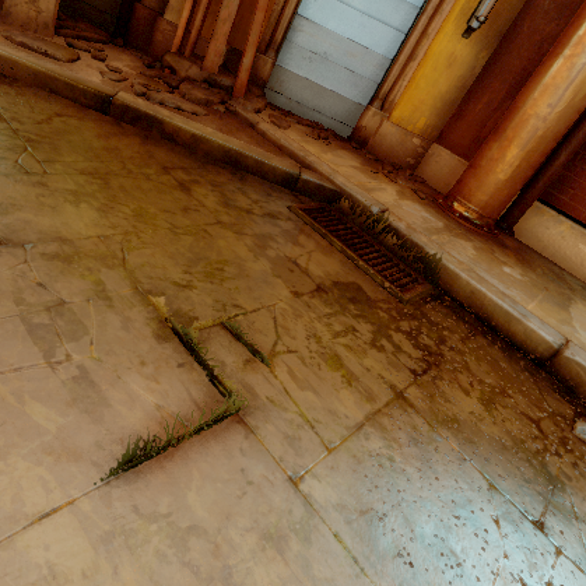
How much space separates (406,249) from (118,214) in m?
2.16

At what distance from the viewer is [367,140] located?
521 centimetres

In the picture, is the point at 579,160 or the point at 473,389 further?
the point at 579,160

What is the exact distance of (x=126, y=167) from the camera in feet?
8.87

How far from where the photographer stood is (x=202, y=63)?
13.7 feet

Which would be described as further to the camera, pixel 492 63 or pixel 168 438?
pixel 492 63

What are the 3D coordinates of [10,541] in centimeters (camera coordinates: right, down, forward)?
(-67, 58, 107)

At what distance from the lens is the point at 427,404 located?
2268 mm

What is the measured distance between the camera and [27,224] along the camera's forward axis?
1883 millimetres

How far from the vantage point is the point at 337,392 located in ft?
6.66

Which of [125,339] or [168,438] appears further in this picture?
[125,339]

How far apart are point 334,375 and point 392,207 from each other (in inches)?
86.7

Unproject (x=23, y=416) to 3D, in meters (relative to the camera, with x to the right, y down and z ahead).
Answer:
(-0.79, 0.36, 1.28)

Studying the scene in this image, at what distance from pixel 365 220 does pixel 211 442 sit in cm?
248

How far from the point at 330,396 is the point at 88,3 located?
5054mm

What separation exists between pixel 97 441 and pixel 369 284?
2023 millimetres

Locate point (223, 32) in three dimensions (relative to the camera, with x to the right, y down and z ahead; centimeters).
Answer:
(-68, -253, 404)

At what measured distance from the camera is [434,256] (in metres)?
3.34

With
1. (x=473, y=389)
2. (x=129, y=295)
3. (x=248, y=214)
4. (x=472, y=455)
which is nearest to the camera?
(x=129, y=295)

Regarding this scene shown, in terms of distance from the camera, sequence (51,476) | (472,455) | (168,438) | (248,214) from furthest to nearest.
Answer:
(248,214) → (472,455) → (168,438) → (51,476)

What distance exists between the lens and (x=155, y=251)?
218 centimetres

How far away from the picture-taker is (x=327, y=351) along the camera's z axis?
2217mm

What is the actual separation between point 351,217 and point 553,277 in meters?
2.08
